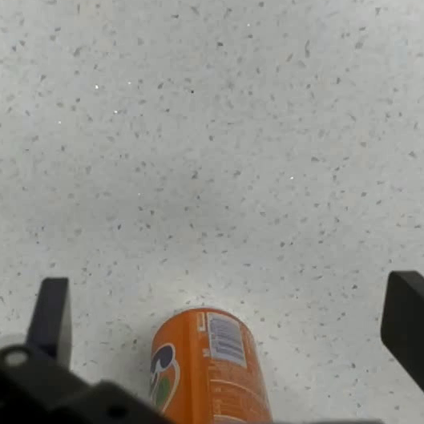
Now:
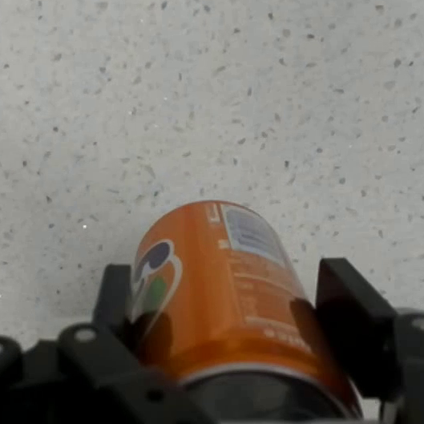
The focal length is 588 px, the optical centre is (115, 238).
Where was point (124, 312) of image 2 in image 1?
on the gripper
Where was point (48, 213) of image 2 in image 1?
hidden
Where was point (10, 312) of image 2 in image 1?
out of view
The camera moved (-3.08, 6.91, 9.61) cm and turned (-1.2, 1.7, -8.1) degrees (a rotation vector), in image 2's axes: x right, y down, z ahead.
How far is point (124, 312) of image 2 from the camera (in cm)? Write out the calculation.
Match in image 1: it moves with the camera, so can't triangulate
Depth by eye ≈ 13.7 cm
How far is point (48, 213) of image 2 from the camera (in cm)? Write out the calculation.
Match in image 1: hidden, so can't triangulate
Depth by eye ≈ 25.7 cm
